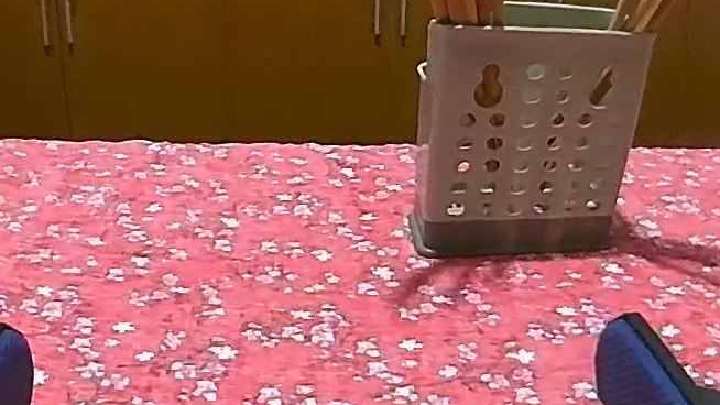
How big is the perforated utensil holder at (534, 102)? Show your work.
Physical size ≈ 15.7 cm
Edges: (523, 253), (540, 3)
Size in pixels = sqrt((540 - 523)^2 + (253 - 3)^2) = 251 px
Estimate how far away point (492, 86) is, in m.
0.37
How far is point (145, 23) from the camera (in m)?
1.49
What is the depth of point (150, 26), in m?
1.50
